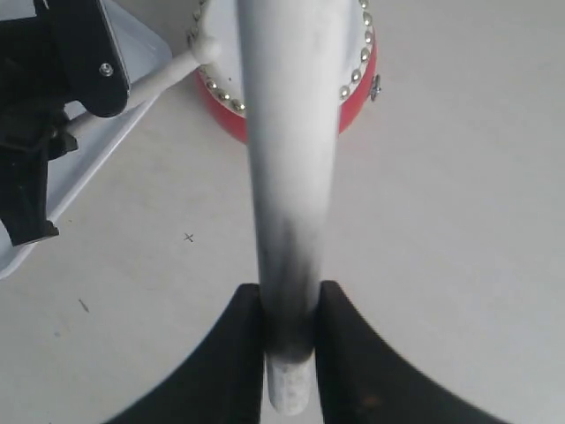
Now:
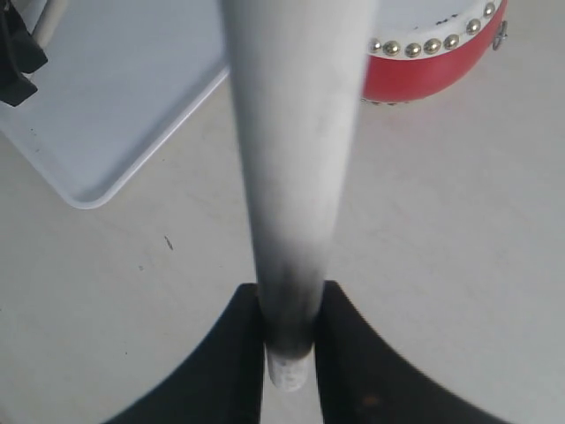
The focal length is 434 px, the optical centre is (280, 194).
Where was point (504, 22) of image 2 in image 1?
[377, 76]
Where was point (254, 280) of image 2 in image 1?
[175, 333]
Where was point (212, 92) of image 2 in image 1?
[115, 149]
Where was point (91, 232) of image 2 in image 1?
[0, 304]
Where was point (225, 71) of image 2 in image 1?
[126, 128]
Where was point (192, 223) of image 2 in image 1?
[106, 284]
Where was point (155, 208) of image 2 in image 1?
[66, 271]
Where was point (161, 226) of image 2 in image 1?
[74, 290]
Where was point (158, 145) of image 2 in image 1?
[63, 208]
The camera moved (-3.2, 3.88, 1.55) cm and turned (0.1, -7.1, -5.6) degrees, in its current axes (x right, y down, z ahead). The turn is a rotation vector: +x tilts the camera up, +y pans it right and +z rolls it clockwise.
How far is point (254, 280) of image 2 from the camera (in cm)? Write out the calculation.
Same point in image 1: (175, 333)
Lens distortion: small
With the camera's turn undone = (175, 333) rotated by (-0.1, 7.1, 5.6) degrees = (218, 322)
Shift in y = 322 − 280 = 42 px
Pixels from centre = 322 − 194 = 128 px
Depth = (focal length × move down − pixels from centre × move ahead) / shift = (434 × 3.88 − 128 × 1.55) / 42 = (1683.92 − 198.4) / 42 = 1485.52 / 42 = 35.4 cm
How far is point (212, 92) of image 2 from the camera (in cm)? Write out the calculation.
Same point in image 1: (115, 149)
Lens distortion: small
With the camera's turn undone = (115, 149) rotated by (-0.1, 7.1, 5.6) degrees = (179, 139)
Shift in y = 139 − 92 = 47 px
Pixels from centre = 139 − 194 = -55 px
Depth = (focal length × move down − pixels from centre × move ahead) / shift = (434 × 3.88 − (-55) × 1.55) / 47 = (1683.92 − (-85.25)) / 47 = 1769.17 / 47 = 37.6 cm
